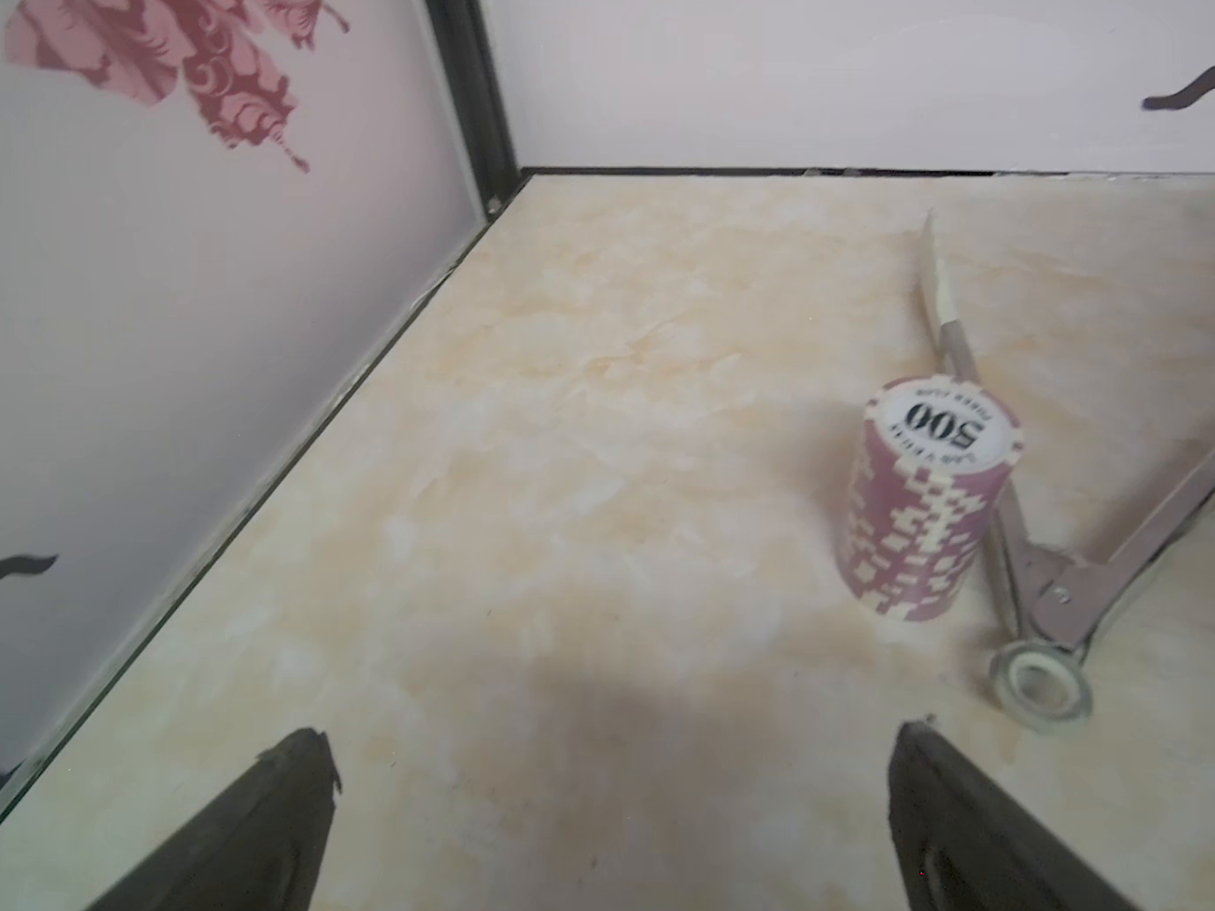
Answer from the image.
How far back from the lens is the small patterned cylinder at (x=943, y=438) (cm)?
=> The camera is 16.4 centimeters from the small patterned cylinder at (x=943, y=438).
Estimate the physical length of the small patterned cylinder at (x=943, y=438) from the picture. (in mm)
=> around 75 millimeters
